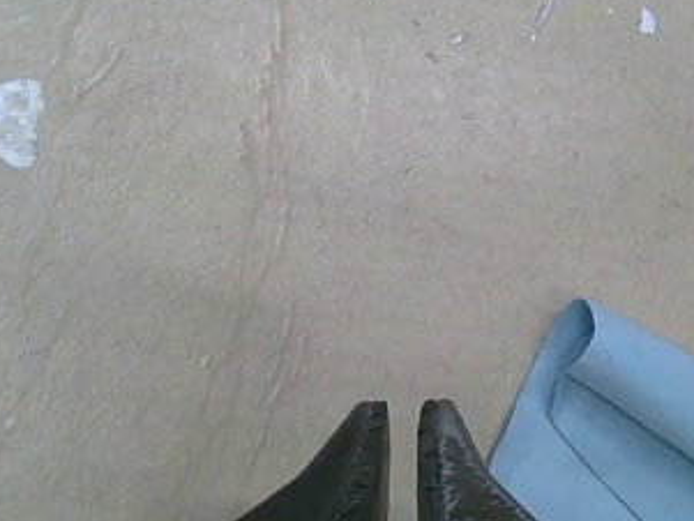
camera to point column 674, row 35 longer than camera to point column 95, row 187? yes
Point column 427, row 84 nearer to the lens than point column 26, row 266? no
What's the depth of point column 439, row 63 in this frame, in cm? 20.6 cm
